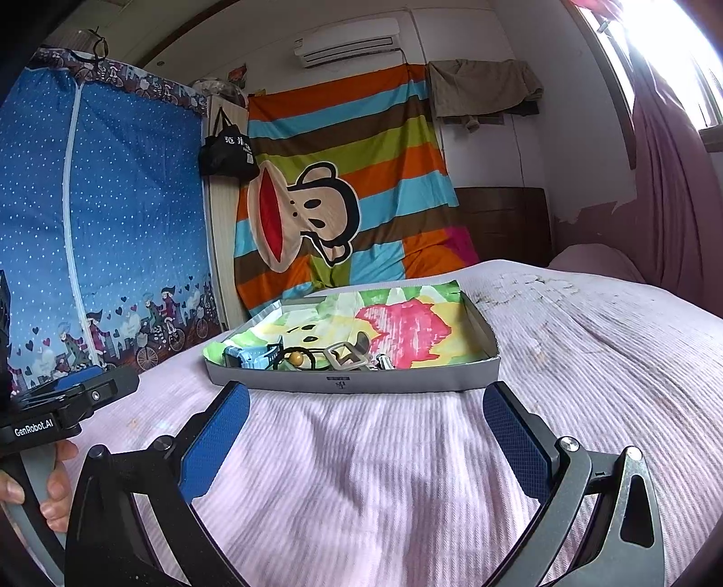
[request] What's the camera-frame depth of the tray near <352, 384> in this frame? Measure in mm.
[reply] Approximately 265 mm
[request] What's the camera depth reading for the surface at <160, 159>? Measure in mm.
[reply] Approximately 803 mm
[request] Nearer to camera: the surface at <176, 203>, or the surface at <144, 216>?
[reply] The surface at <144, 216>
